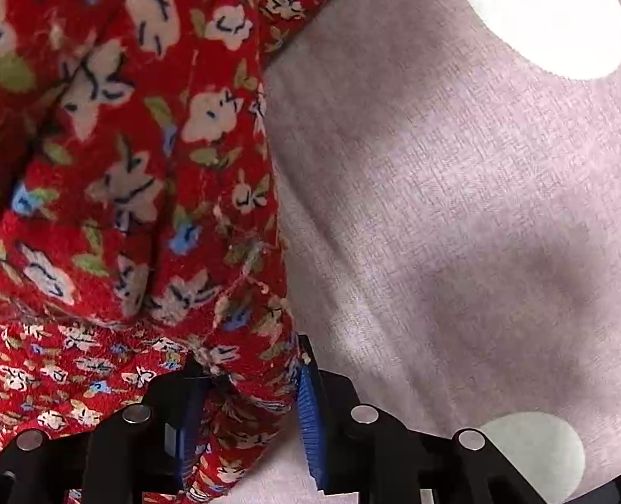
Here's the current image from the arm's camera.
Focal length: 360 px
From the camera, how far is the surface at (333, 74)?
Approx. 14.9 cm.

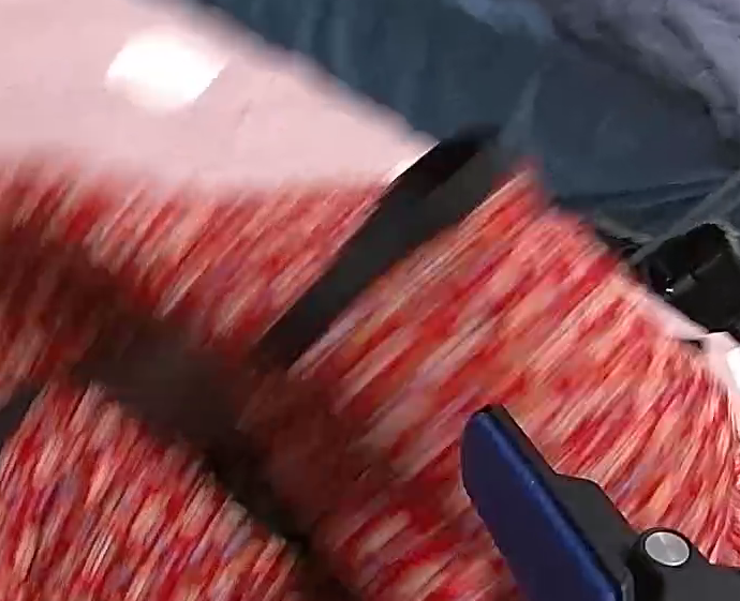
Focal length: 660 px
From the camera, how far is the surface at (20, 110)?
Approx. 34.5 cm.

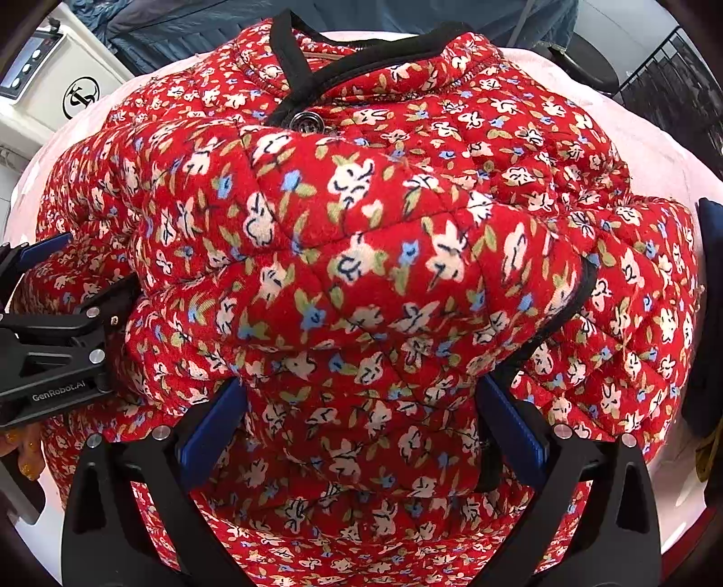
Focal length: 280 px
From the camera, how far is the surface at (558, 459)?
Approx. 5.2 cm.

